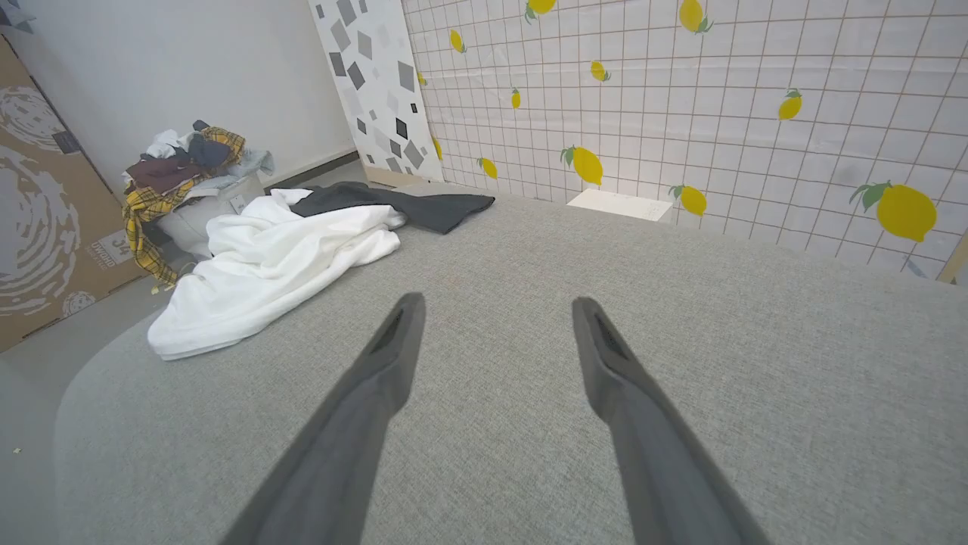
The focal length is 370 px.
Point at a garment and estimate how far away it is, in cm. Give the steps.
Location: (280, 266)
Opposite edges: (150, 326), (349, 206)
Size in the image = √((349 - 150)² + (326 - 206)²) = 232 px
True size ≈ 20.4 cm
Distance from the camera = focal length × true size / size in the image = 370 × 20.4 / 232 = 32.5 cm
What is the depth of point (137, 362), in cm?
33.2
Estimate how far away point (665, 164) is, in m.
0.81
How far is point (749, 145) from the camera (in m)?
0.68
